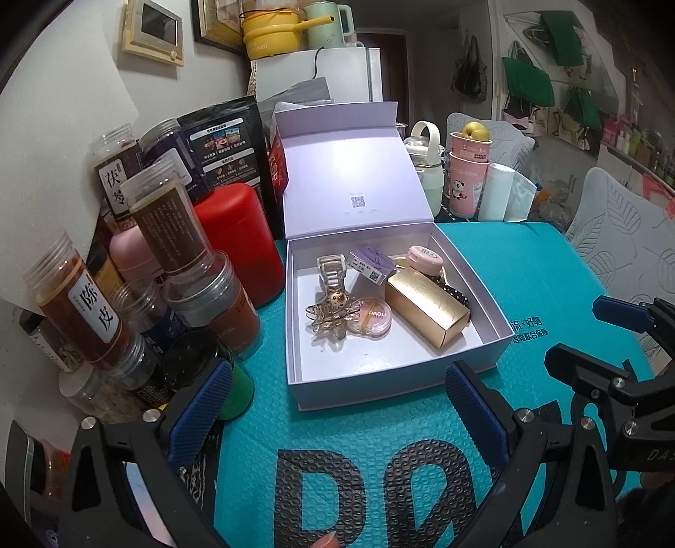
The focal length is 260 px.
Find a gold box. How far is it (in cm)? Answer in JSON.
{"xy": [439, 318], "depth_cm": 25.5}
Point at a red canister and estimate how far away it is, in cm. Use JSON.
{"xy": [233, 219], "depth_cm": 26.4}
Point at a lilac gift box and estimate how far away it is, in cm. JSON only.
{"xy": [355, 193], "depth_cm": 37.7}
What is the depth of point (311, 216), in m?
0.366
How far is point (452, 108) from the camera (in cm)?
199.5
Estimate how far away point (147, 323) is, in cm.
21.3
